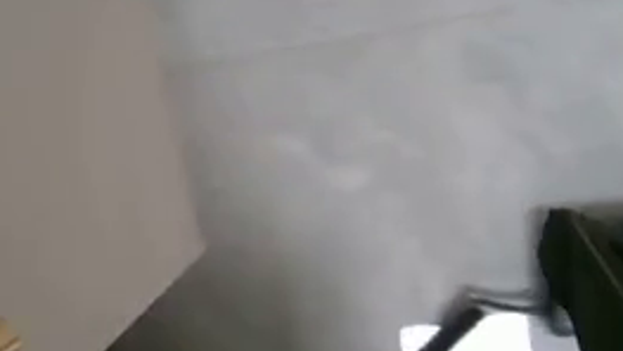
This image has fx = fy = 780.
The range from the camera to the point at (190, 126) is 69 centimetres.
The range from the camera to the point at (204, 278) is 71 centimetres.
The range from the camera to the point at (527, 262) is 69 centimetres.
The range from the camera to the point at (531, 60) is 67 centimetres.
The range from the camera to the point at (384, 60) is 67 centimetres.
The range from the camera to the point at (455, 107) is 67 centimetres.
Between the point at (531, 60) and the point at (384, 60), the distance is 12 centimetres.
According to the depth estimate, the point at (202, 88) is 68 centimetres from the camera.
